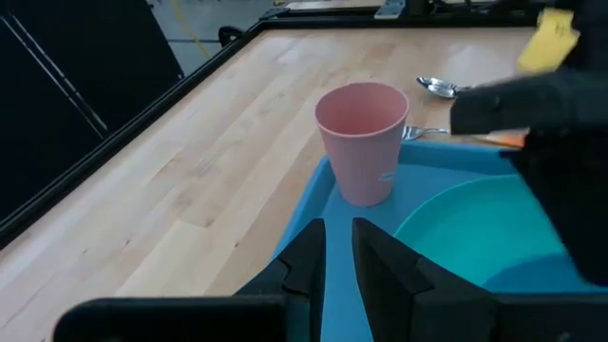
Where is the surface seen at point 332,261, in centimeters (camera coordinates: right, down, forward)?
(2.4, 8.1, 28.4)

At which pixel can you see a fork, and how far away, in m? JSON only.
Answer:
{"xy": [411, 132], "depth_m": 0.385}

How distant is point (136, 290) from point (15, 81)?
73.65 inches

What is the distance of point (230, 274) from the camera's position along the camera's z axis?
299mm

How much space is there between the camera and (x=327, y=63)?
56.9 cm

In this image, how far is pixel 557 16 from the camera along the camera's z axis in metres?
0.17

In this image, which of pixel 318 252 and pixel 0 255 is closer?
pixel 318 252

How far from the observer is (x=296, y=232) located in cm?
30.0

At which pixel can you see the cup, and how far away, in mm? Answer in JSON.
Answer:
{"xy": [361, 142], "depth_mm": 245}

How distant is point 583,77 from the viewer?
0.10 metres

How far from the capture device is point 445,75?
1.531ft

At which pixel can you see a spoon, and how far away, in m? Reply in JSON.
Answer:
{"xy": [437, 87], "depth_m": 0.423}

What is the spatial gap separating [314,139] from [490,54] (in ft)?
1.06

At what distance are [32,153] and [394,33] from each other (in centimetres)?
194.9

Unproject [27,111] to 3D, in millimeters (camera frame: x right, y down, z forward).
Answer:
(-1459, -327, 1588)

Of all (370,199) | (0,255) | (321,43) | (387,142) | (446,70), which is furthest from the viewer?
(321,43)

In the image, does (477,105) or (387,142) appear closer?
(477,105)

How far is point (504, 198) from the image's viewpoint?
25.8cm

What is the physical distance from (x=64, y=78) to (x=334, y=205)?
207.1cm

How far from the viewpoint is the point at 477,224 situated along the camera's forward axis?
264 mm
